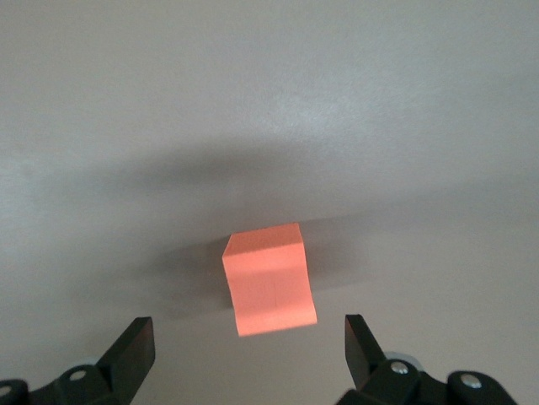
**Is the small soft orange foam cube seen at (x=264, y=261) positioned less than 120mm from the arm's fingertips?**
yes

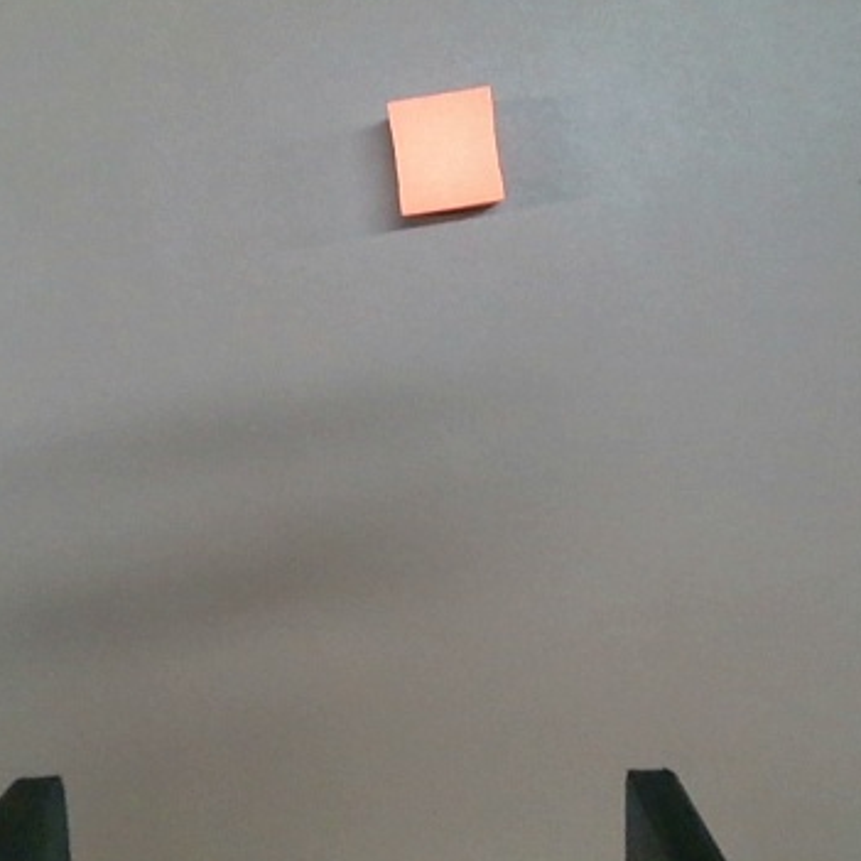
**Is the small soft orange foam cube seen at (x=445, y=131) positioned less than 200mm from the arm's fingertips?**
no

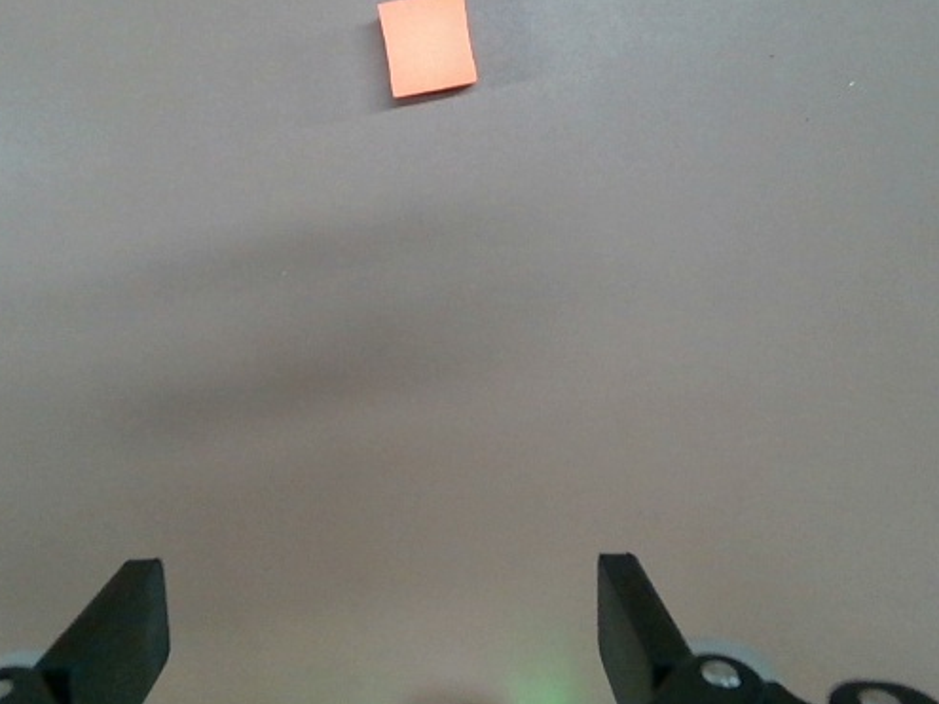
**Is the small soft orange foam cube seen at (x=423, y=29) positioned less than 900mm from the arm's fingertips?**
yes

